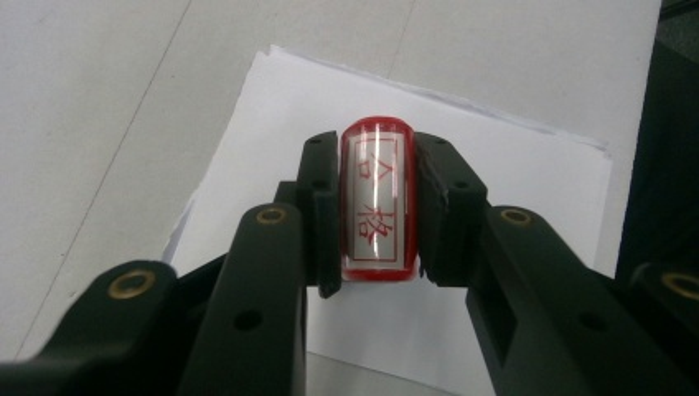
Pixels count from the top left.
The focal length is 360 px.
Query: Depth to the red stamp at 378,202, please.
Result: about 10.2 centimeters
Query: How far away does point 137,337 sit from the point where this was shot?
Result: about 5.1 centimeters
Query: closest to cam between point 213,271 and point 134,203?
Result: point 213,271
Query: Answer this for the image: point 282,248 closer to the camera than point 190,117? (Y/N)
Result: Y
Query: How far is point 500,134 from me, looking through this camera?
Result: about 14.3 centimeters
